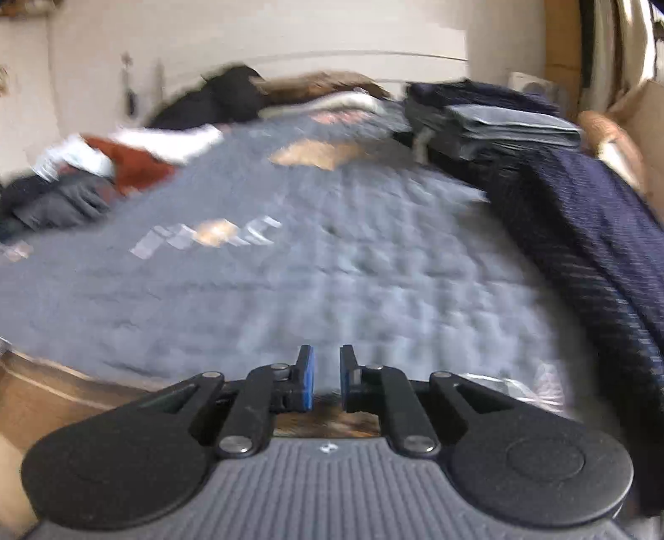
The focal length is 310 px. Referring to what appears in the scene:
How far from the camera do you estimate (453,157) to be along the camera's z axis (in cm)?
52.2

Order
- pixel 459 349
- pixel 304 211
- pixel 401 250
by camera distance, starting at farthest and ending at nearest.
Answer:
pixel 304 211
pixel 401 250
pixel 459 349

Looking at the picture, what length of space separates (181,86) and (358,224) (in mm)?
1684

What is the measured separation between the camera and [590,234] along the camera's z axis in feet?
0.790

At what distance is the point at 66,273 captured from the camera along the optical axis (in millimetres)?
330

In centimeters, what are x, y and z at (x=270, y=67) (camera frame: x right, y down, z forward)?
(-32.3, -107.5, 138.7)

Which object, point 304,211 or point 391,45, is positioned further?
point 391,45

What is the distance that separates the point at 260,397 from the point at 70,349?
28.7 centimetres

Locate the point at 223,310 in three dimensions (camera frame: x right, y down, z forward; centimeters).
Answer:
(-10.0, 3.6, 27.4)

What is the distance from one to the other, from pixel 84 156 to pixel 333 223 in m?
0.663

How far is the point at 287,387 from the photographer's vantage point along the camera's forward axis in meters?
0.093

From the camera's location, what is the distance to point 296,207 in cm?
44.0

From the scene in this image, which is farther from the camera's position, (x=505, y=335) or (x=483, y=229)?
(x=483, y=229)

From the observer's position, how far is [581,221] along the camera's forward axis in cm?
25.3

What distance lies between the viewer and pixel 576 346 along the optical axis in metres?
0.201

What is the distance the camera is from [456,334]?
0.765ft

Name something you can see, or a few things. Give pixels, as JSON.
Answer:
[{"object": "navy knit garment", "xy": [600, 232]}]

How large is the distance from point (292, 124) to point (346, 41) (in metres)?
0.795
